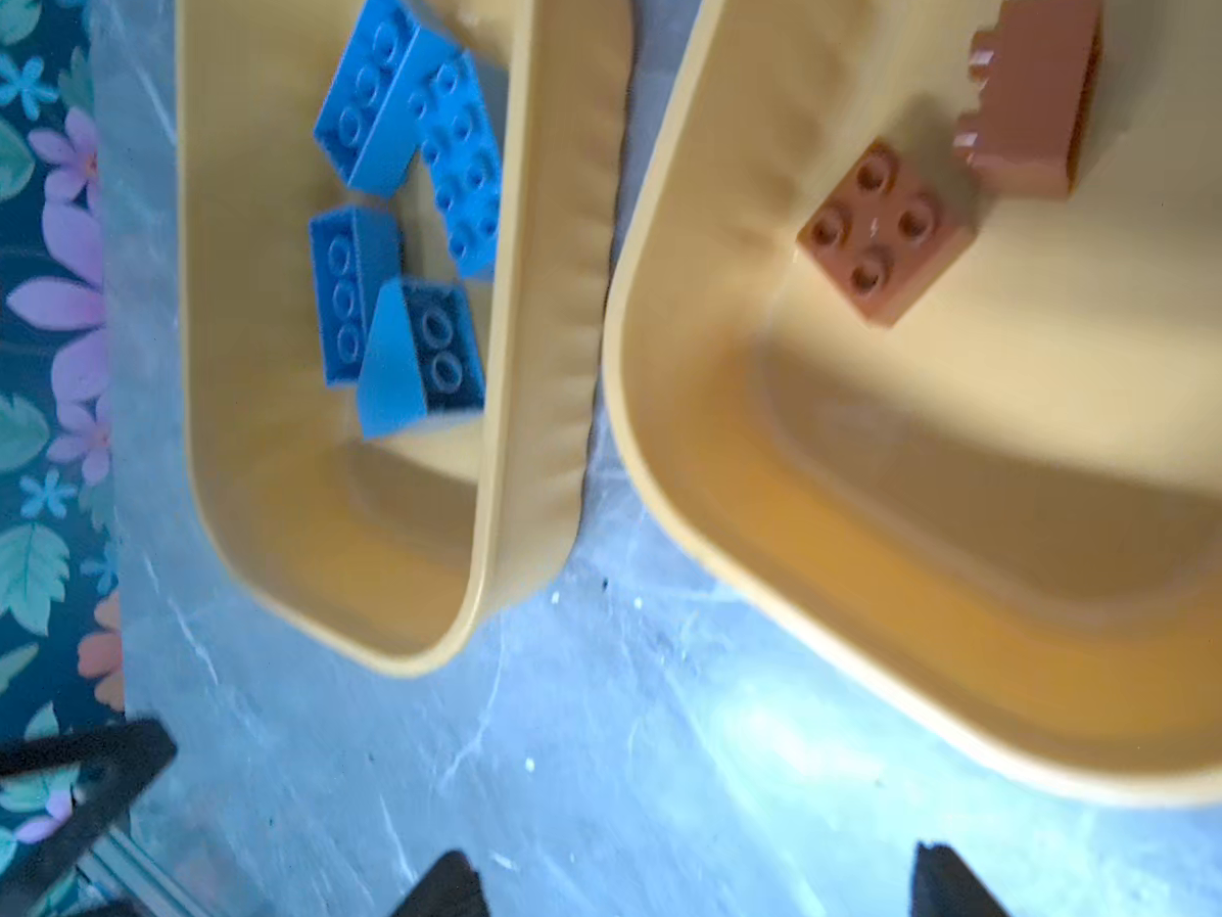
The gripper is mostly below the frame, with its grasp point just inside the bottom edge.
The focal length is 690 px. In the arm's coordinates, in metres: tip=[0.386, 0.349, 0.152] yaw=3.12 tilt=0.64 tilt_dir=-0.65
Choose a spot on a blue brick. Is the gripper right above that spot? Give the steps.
Blue brick: at (420, 365)
Going straight down, the gripper lands at: (900, 625)
Error right in the image ~ -0.170 m
Error up in the image ~ 0.076 m
Image right, in the arm's axes = (cos(yaw), sin(yaw)) = (cos(3.12), sin(3.12)) = (-1.000, 0.022)
Image up, in the arm's axes = (-sin(yaw), cos(yaw)) = (-0.022, -1.000)
Move = error right * image right + error up * image up = -0.170 * (-1.000, 0.022) + 0.076 * (-0.022, -1.000) = (0.168, -0.080) m
New position = tip + move = (0.386, 0.349) + (0.168, -0.080) = (0.554, 0.269) m
Length of the move = sqrt(0.168**2 + (-0.080)**2) = 0.186 m
Lined up (within 0.02 m)? 0.186 >= 0.02, so no
